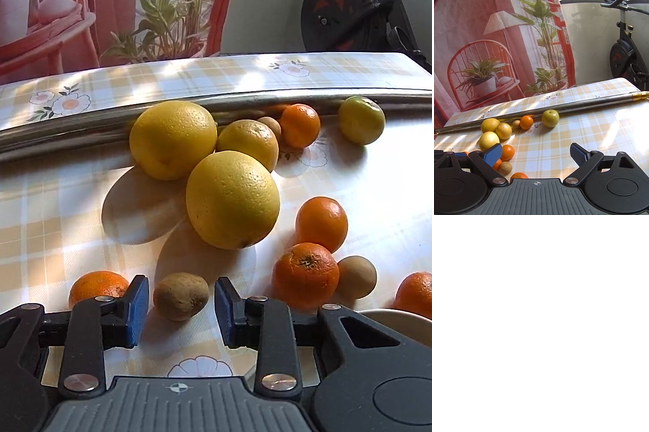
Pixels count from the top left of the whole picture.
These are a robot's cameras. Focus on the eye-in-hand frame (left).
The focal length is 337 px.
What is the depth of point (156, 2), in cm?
66.3
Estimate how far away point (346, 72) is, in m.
0.380
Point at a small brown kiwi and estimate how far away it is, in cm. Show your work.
Location: (181, 296)
Edge pixels: (175, 322), (186, 272)
Size in the image = √((186 - 175)² + (322 - 272)²) = 51 px
Actual size ≈ 2.6 cm
Depth = focal length × actual size / size in the image = 337 × 2.6 / 51 = 17.2 cm
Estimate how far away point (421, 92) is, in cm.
32.0
